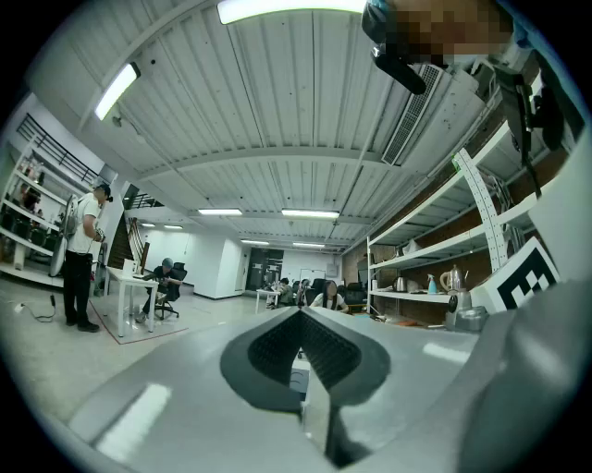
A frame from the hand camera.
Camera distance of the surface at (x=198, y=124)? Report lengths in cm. 134.0
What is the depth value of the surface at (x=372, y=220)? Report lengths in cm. 350.6
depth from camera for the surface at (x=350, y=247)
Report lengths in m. 5.148
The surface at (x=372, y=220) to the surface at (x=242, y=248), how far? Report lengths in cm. 535.4
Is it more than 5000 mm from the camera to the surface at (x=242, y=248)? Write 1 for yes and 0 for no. 1
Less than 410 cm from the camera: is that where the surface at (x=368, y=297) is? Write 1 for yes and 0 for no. 1
